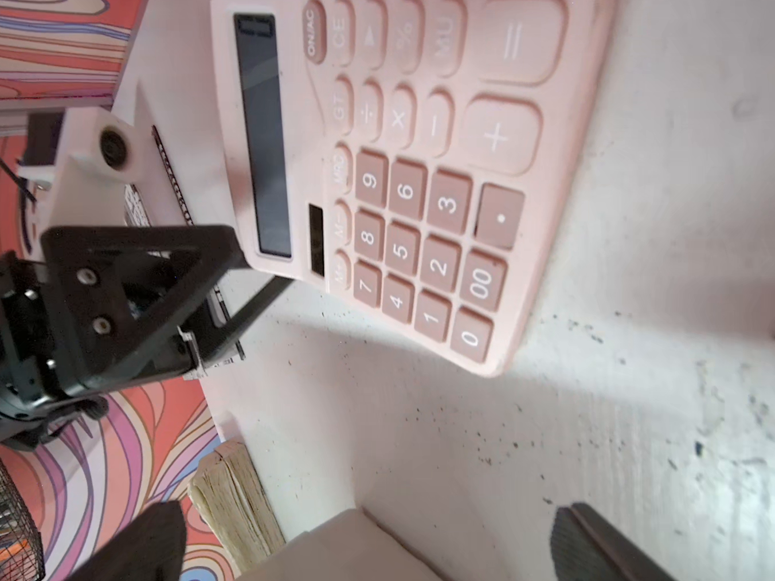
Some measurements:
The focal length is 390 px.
Determine if the end effector, advanced 18 cm along its pointing direction, would still be short of the calculator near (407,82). (yes/no)
no
Compute the lateral displacement of the calculator from the center of the fingertips.
Estimate: 0.9 cm to the right.
Which way in the onboard image, up or down, gets the tool pointing at the calculator?
Go up.
